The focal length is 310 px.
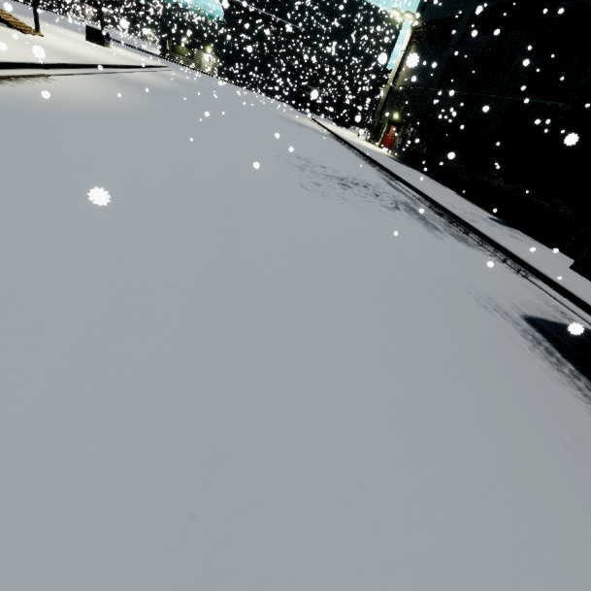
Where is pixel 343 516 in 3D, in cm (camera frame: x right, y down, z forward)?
(32, 149, 209)

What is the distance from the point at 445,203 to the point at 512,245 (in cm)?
390

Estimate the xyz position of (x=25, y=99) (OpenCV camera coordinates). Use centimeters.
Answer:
(-667, -485, 769)

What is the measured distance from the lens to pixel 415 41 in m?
25.8

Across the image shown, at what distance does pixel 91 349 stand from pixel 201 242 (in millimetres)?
2382

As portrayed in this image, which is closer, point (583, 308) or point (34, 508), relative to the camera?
point (34, 508)

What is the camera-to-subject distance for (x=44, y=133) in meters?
6.19

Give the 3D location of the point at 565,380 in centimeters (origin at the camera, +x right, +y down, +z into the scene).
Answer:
(398, 126, 458)

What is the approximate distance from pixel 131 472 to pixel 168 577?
0.61 m

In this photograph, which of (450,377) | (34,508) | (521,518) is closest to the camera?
(34,508)

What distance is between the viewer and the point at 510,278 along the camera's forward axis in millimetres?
8143

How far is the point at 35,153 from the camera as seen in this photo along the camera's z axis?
5.28m

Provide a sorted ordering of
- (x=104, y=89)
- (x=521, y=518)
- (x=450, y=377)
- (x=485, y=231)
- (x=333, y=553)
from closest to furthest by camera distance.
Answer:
1. (x=333, y=553)
2. (x=521, y=518)
3. (x=450, y=377)
4. (x=485, y=231)
5. (x=104, y=89)

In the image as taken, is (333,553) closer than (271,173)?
Yes

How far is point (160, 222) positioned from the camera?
466 centimetres

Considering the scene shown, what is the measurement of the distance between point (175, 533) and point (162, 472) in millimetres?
351

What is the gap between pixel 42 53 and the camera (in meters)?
3.04

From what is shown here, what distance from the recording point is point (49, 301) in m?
2.81

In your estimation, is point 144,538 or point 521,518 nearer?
point 144,538

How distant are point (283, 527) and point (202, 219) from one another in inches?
177

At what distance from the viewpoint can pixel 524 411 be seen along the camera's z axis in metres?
3.65

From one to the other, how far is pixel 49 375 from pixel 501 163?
19855 millimetres

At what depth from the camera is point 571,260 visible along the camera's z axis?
1161cm
